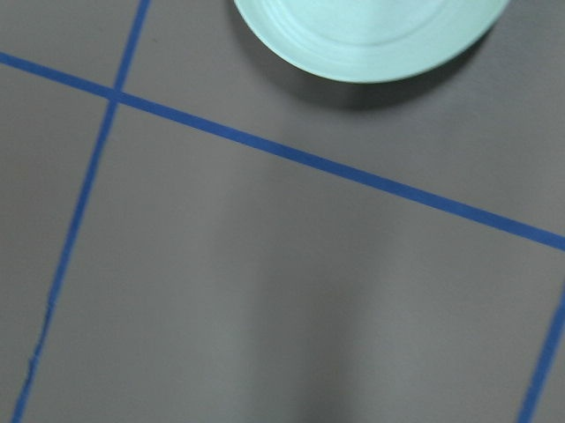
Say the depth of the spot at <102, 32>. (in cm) 37.8cm
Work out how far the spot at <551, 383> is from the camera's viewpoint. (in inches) 12.4in
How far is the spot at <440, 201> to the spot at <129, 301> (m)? 0.287m
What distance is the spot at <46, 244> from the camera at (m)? 0.387m
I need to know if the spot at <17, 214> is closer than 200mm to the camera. No
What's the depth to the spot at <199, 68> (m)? 0.362m
